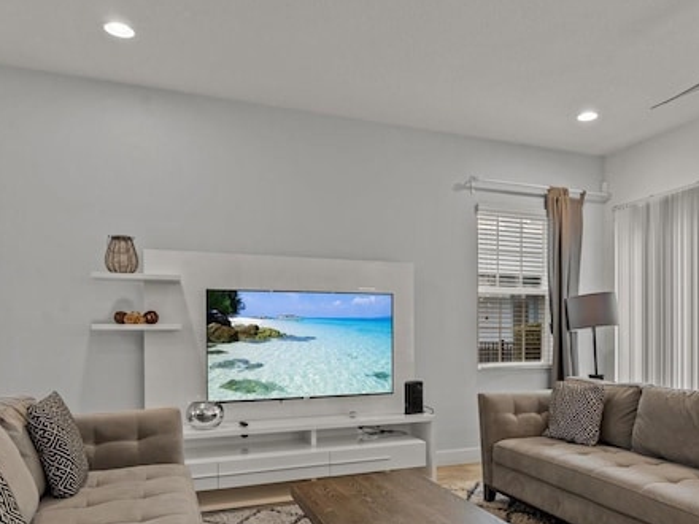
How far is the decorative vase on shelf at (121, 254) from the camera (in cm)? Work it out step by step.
Edge pixels: (121, 235), (121, 273)
Real size ~ 23.7 cm
Size in pixels = 273 - 235 = 38 px
Focal length ~ 600 px
Depth = focal length * real size / size in pixels = 600 * 23.7 / 38 = 374.2 cm
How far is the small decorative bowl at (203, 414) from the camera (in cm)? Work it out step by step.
Edge pixels: (186, 414), (223, 414)
Real size ~ 23.5 cm
Size in pixels = 223 - 186 = 37 px
Depth = focal length * real size / size in pixels = 600 * 23.5 / 37 = 381.1 cm
